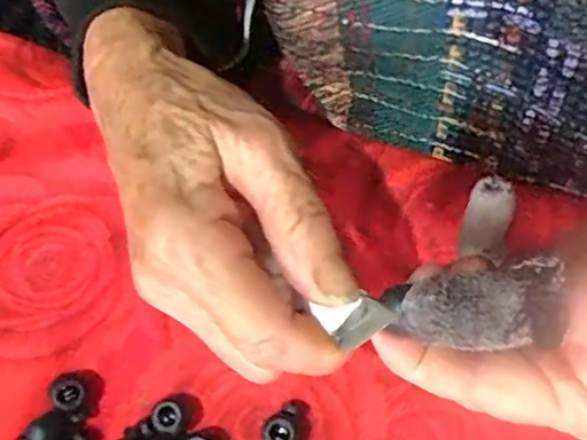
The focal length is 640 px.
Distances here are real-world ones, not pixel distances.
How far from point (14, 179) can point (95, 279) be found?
0.186 feet

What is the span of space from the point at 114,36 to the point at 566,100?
156 mm

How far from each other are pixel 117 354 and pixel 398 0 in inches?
6.91

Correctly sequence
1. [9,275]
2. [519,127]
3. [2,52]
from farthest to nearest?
[2,52] → [9,275] → [519,127]

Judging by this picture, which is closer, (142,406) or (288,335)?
(288,335)

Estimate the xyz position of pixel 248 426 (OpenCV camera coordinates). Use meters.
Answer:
(-0.018, 0.084, 0.255)

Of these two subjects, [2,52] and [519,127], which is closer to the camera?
[519,127]

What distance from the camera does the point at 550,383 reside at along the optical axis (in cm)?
18.3

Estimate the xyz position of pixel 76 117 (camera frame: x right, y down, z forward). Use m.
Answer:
(-0.094, -0.044, 0.289)

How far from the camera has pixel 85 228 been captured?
0.276m

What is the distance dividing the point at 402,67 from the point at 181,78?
0.089 metres

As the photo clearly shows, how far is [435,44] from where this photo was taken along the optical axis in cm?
23.4

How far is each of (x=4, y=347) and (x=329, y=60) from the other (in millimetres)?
176

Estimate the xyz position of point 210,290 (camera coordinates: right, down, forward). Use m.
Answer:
(-0.024, 0.021, 0.184)

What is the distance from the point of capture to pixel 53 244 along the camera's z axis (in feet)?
0.903

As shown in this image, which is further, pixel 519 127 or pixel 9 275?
pixel 9 275

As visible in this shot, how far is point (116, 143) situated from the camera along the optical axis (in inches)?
8.27

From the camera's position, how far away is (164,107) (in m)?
0.204

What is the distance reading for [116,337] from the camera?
26.7 cm

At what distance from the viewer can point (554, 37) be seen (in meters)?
0.205

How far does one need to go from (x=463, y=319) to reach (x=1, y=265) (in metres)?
0.194

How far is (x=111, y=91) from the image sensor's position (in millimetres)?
217

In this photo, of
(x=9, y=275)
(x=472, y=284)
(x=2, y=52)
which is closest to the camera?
(x=472, y=284)
